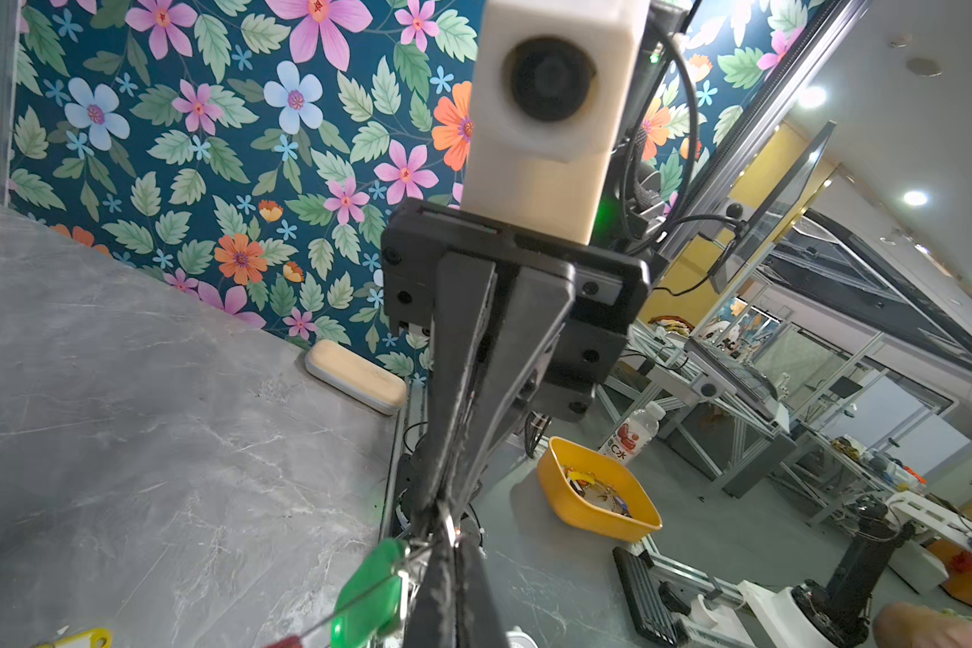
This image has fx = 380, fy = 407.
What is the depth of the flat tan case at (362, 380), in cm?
62.1
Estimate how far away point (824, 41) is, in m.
0.548
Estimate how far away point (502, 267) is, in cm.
13.6
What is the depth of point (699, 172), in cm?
63.8
